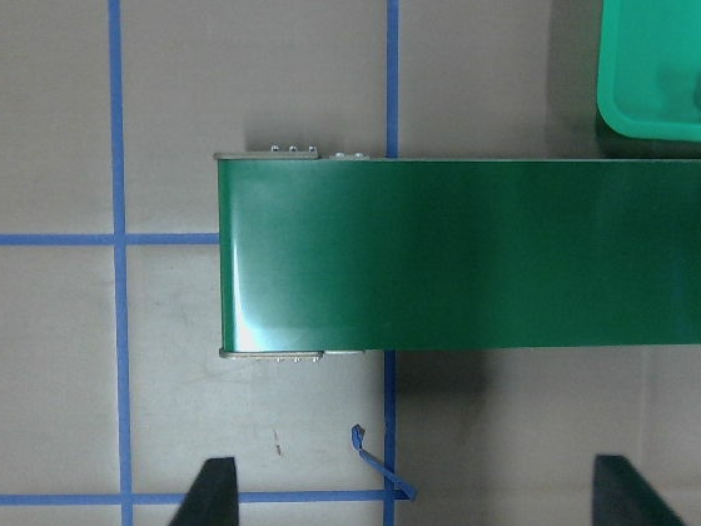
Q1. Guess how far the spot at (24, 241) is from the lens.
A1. 51.9 cm

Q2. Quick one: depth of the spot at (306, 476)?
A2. 54.0 cm

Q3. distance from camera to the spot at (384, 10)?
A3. 50.2 cm

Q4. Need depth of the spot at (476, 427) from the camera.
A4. 53.6 cm

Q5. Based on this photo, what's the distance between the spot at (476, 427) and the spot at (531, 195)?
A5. 22.6 cm

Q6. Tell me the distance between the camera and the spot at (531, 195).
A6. 44.4 cm

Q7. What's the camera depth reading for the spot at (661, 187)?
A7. 44.4 cm

